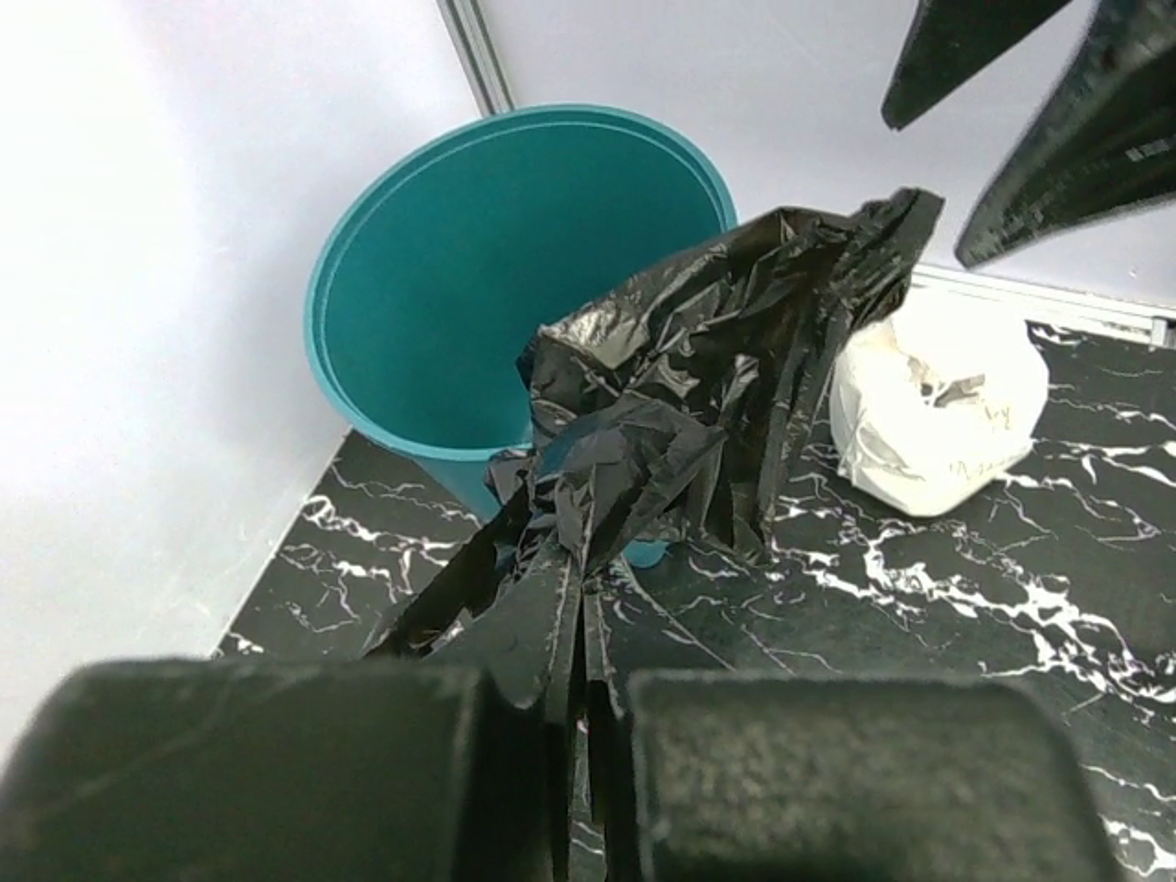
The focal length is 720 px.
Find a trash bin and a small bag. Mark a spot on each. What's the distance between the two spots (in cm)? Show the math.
Trash bin: pixel (511, 221), depth ≈ 50.7 cm
Small bag: pixel (941, 386), depth ≈ 49.8 cm
Difference in the image plane ≈ 32.3 cm
Depth difference = 50.7 − 49.8 = 0.9 cm
Straight-line distance = √(difference in the image plane² + depth difference²) = √(32.3² + 0.9²) = 32.3 cm
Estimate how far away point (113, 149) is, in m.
0.44
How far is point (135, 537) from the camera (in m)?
0.53
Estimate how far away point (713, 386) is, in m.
0.30
